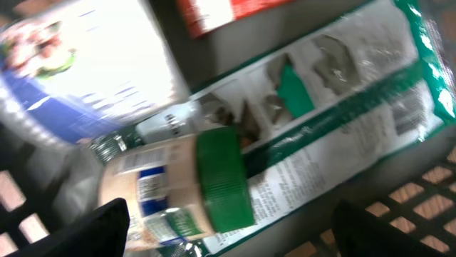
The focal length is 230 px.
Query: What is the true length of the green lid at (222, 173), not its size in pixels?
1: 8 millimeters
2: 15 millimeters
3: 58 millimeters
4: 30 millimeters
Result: 3
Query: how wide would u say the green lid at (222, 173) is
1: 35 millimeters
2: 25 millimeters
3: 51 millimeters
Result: 2
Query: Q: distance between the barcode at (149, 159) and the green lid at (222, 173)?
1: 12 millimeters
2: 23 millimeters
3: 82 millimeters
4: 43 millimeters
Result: 4
